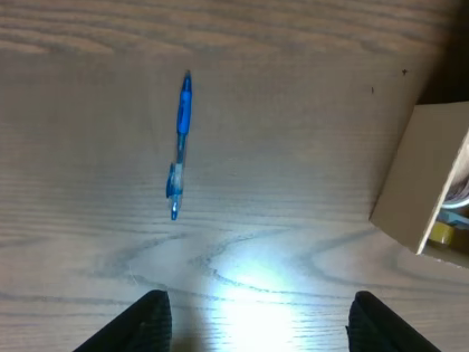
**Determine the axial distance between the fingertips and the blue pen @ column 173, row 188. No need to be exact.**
0.26 meters.

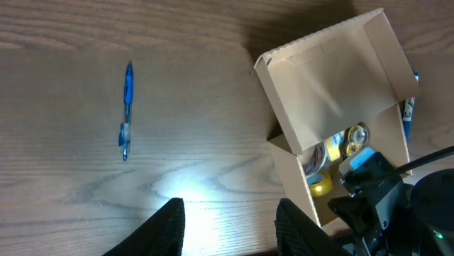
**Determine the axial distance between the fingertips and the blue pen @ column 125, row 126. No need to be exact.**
0.24 meters.

